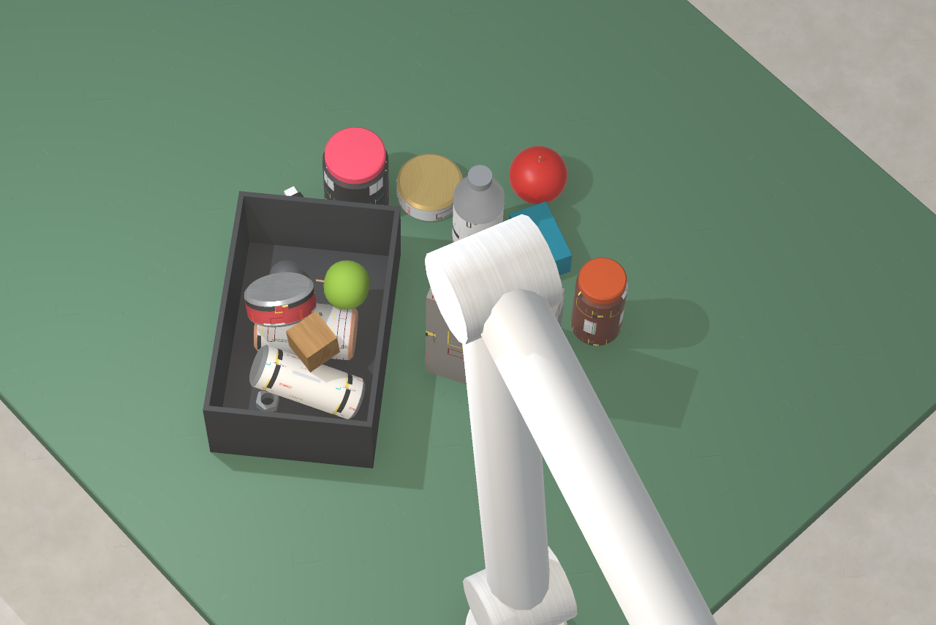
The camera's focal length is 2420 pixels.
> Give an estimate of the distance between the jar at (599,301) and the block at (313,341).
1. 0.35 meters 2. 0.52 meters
1
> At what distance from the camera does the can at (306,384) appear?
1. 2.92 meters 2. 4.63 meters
1
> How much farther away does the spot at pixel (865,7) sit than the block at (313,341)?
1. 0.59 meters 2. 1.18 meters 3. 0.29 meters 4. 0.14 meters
2
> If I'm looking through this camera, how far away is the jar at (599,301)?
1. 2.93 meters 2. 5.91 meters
1
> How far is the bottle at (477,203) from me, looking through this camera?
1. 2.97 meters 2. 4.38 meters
1
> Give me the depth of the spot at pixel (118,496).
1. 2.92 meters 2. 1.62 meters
1
